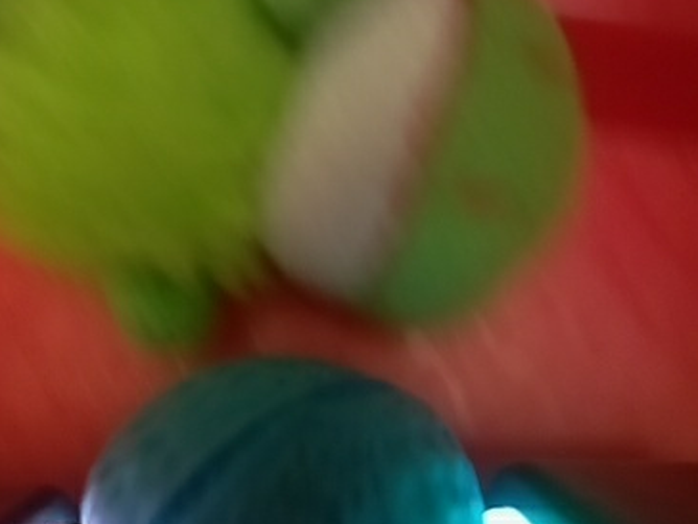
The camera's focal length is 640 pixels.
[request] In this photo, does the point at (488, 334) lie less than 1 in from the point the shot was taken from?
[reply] No.
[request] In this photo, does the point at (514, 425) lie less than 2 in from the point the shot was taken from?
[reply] No.
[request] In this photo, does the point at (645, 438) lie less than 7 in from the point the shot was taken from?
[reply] Yes.
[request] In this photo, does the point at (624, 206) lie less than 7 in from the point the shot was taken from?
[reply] Yes.
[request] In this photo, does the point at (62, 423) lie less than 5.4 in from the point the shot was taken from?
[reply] Yes.
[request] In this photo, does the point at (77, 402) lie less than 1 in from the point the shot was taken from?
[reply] No.
